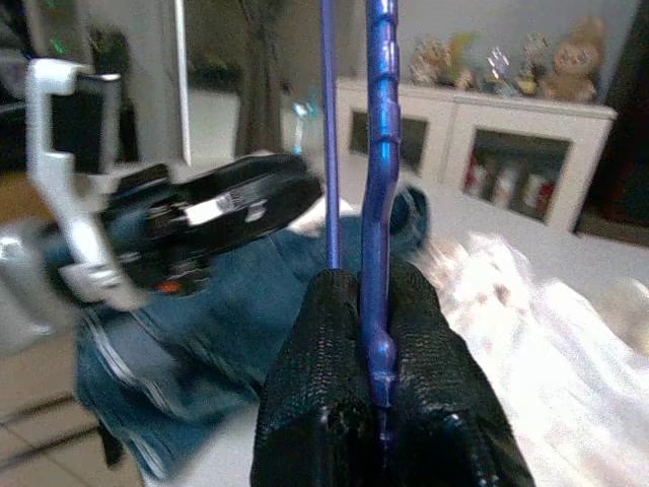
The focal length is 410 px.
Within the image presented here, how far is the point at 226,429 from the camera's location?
0.935 ft

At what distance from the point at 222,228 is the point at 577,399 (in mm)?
277

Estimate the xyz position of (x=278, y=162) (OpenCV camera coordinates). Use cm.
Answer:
(-2.5, -4.0, 21.2)

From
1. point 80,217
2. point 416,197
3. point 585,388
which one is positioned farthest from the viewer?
point 416,197

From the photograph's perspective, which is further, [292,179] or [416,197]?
[416,197]

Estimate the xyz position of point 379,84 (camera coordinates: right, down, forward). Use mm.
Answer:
(10, -29, 77)

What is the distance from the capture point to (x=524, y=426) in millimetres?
237

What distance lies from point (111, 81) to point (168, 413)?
0.214m

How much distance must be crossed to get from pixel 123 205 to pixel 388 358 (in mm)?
171

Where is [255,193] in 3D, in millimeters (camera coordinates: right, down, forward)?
(-35, -23, 201)

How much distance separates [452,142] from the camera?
3.632ft

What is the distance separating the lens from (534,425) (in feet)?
0.859

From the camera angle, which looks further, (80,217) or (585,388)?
(585,388)

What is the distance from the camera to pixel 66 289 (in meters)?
0.203

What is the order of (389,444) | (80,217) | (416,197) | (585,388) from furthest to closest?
1. (416,197)
2. (585,388)
3. (80,217)
4. (389,444)

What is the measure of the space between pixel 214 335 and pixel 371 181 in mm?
270

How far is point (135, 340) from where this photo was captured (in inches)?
12.80

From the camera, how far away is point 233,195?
7.86 inches

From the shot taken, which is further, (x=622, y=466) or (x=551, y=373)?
(x=551, y=373)

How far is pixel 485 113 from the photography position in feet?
3.472

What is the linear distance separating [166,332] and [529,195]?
108.4 cm

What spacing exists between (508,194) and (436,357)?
120.7 centimetres

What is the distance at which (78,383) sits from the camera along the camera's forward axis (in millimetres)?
301
